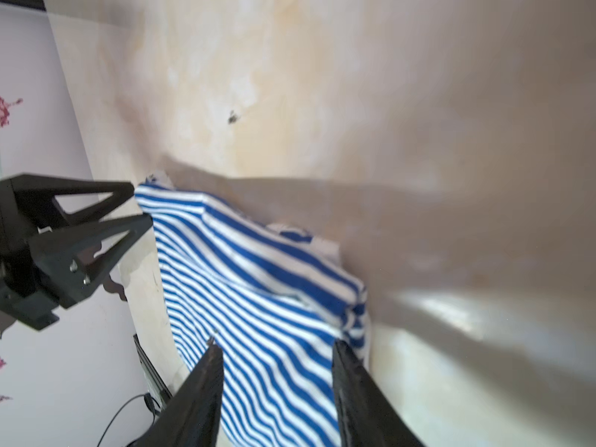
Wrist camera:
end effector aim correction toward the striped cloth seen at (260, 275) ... left 0.7 centimetres, up 0.4 centimetres
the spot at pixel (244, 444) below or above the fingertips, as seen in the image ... below
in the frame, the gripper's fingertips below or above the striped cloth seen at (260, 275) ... below
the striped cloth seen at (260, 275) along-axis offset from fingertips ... 3.9 centimetres
